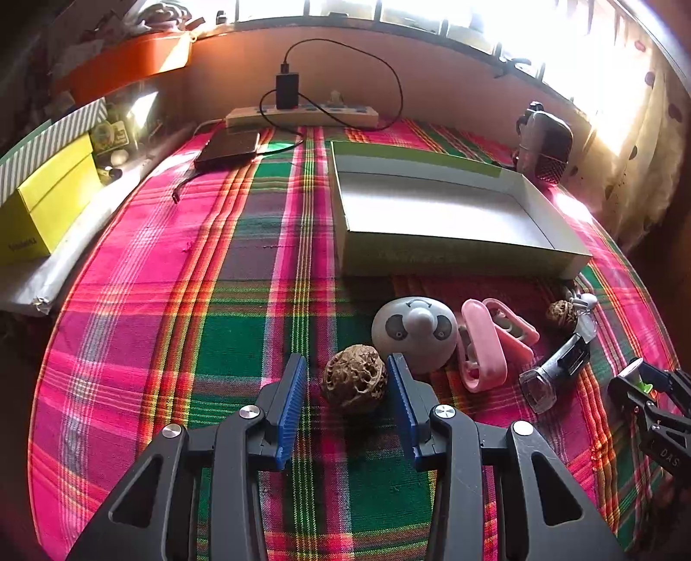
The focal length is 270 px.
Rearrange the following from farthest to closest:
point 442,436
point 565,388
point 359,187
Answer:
point 359,187 > point 565,388 > point 442,436

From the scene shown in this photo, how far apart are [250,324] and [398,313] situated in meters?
0.080

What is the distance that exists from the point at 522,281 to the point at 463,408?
127 mm

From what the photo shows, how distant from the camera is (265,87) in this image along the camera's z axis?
1.311ft

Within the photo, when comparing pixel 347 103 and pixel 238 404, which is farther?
pixel 347 103

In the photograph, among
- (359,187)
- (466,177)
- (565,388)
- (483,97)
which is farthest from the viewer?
(483,97)

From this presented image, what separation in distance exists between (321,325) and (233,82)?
0.543 meters

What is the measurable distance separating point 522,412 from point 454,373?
0.169 ft

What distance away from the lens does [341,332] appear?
143 mm

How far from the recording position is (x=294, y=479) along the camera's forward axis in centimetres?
9.4

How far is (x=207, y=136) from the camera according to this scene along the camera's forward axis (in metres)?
0.340

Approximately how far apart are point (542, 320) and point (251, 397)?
0.202 m

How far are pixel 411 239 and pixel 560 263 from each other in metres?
0.150

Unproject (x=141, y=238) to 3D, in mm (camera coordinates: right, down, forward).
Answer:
(-176, -47, 176)

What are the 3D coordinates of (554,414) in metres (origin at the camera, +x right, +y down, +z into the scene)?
(0.131, 0.076, 0.115)

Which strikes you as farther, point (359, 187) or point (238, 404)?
point (359, 187)

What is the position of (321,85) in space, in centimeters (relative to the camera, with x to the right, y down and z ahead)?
(-4.7, -41.7, 41.3)

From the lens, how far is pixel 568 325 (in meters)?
0.137

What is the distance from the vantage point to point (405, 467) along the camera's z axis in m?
0.101

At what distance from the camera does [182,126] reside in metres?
0.390

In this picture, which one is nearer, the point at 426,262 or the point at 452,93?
the point at 426,262

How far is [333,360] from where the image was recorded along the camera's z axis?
0.108 metres

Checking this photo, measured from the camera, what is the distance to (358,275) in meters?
0.165
